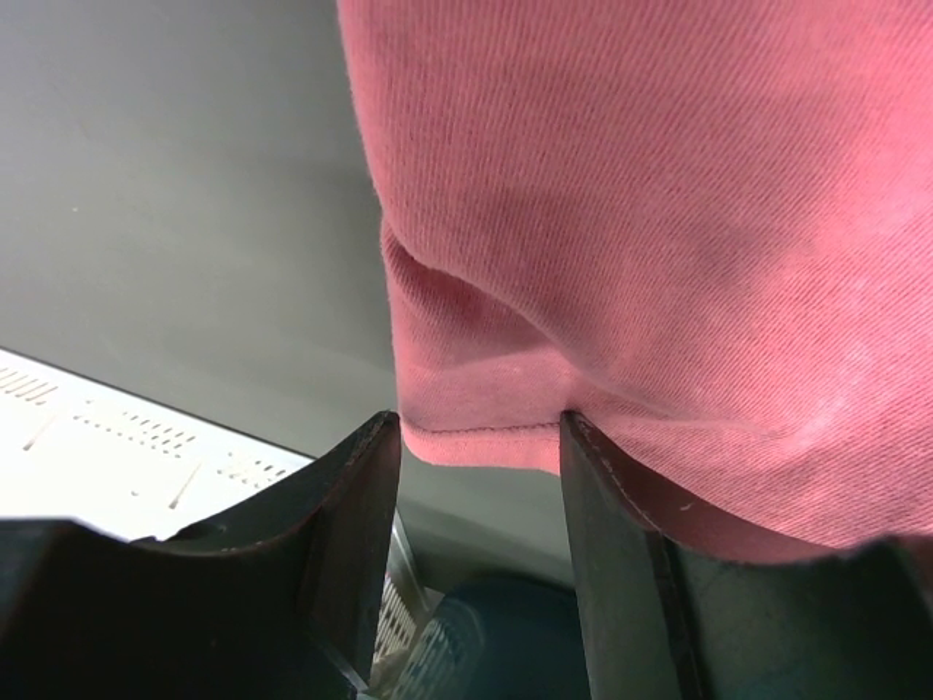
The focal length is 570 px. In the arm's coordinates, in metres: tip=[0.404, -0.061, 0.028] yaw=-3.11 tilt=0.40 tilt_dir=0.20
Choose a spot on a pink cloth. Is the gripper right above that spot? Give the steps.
Pink cloth: at (659, 207)
Going straight down, the gripper lands at: (482, 414)
Offset right in the picture ≈ 0.028 m
Offset up in the picture ≈ 0.072 m
Picture right, in the arm's axes = (cos(yaw), sin(yaw)) = (cos(-3.11), sin(-3.11)) = (-1.000, -0.032)
Picture up, in the arm's axes = (-sin(yaw), cos(yaw)) = (0.032, -1.000)
Move = offset right × picture right + offset up × picture up = 0.028 × (-1.000, -0.032) + 0.072 × (0.032, -1.000) = (-0.026, -0.073) m
Target = tip + move = (0.404, -0.061) + (-0.026, -0.073) = (0.378, -0.134) m
Distance to move = √((-0.026)² + (-0.073)²) = 0.077 m
Lined up (within 0.02 m)? 0.077 ≥ 0.02, so no
